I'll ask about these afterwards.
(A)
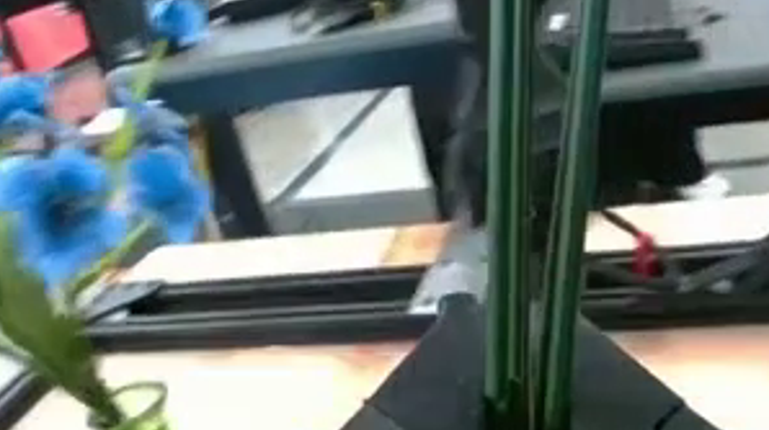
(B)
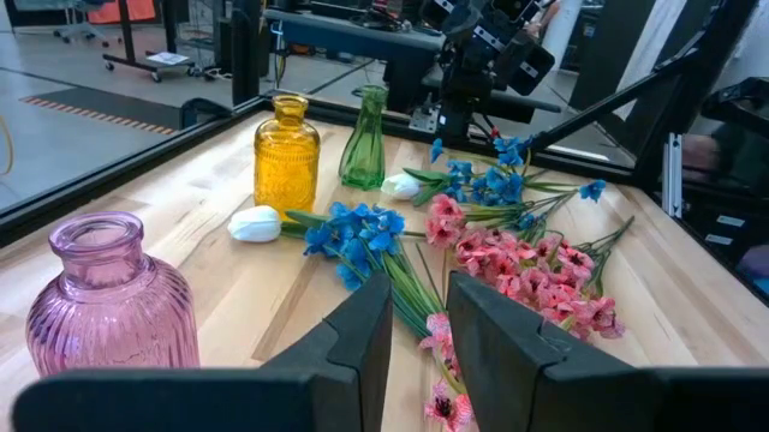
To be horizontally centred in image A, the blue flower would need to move right.
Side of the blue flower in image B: right.
